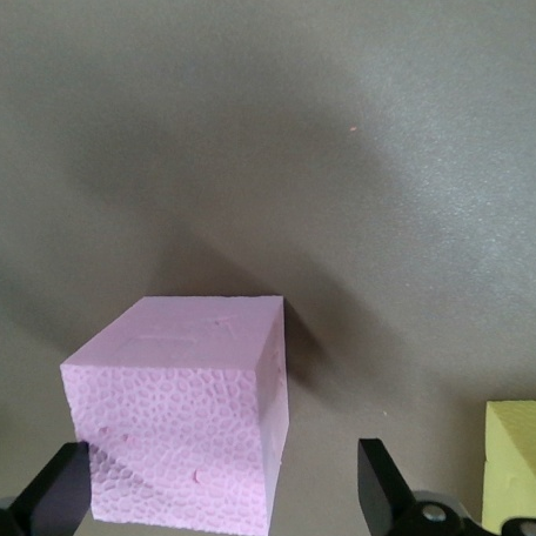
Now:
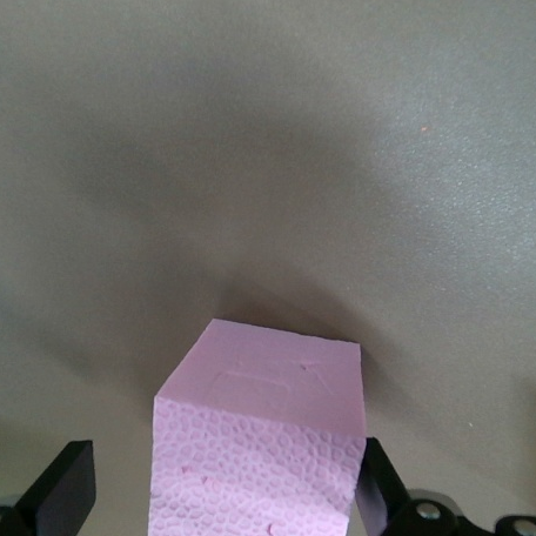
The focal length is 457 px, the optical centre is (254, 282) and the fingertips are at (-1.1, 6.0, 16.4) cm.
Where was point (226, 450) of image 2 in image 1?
[134, 404]
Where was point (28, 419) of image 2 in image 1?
out of view
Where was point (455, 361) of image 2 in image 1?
[373, 352]
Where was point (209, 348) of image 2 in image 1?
[129, 320]
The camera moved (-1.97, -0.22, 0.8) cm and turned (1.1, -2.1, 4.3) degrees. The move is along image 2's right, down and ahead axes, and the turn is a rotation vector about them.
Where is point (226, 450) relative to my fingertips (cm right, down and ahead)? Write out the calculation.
In image 1: (134, 404)
Lens distortion: small
With the camera's turn undone = (134, 404) rotated by (-1.1, 2.1, -4.3) degrees = (161, 420)
Shift in x = 161 − 226 = -65 px
Pixels from centre = 161 − 254 = -93 px
Depth = (focal length × move right − pixels from centre × move ahead) / shift = (457 × (-1.97) − (-93) × 0.8) / (-65) = (-900.29 − (-74.4)) / (-65) = -825.89 / (-65) = 12.7 cm
Right of the camera = (x − centre x) × depth / focal length = (226 − 254) × 12.7 / 457 = -0.8 cm
Down from the camera = (y − centre y) × depth / focal length = (450 − 282) × 12.7 / 457 = 4.7 cm
From the fingertips = (right, down, depth) − fingertips = (-0.8, 4.7, 12.7) − (-1.1, 6.0, 16.4) = (0.3, -1.3, -3.7) cm
Would closing now pinch that exact spot? maybe
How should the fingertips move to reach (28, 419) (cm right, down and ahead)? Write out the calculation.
In image 1: out of view, so can't triangulate
Depth by eye ≈ 21.6 cm
Right of the camera = (x − centre x) × depth / focal length = (28 − 254) × 21.6 / 457 = -10.7 cm
Down from the camera = (y − centre y) × depth / focal length = (419 − 282) × 21.6 / 457 = 6.5 cm
From the fingertips = (right, down, depth) − fingertips = (-10.7, 6.5, 21.6) − (-1.1, 6.0, 16.4) = (-9.6, 0.5, 5.2) cm
Would closing now pinch that exact spot? no
